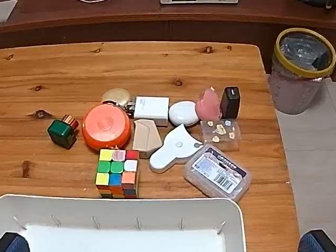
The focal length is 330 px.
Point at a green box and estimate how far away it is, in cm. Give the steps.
Pixel: (62, 132)
Endpoints: (55, 144), (72, 117)
Span in the image = sqrt((72 - 55)^2 + (144 - 117)^2) = 32 px
True span ≈ 5.2 cm
Depth = focal length * true span / span in the image = 330 * 5.2 / 32 = 53.6 cm
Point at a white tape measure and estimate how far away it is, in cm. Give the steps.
Pixel: (175, 148)
Endpoints: (154, 170), (190, 135)
Span in the image = sqrt((190 - 154)^2 + (170 - 135)^2) = 50 px
True span ≈ 7.9 cm
Depth = focal length * true span / span in the image = 330 * 7.9 / 50 = 52.1 cm
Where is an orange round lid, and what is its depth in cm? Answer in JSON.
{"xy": [107, 126], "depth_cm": 49.2}
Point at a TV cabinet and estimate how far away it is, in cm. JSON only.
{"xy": [161, 15], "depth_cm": 120.0}
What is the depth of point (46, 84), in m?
0.60
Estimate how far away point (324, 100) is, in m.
1.42
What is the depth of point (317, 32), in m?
1.25
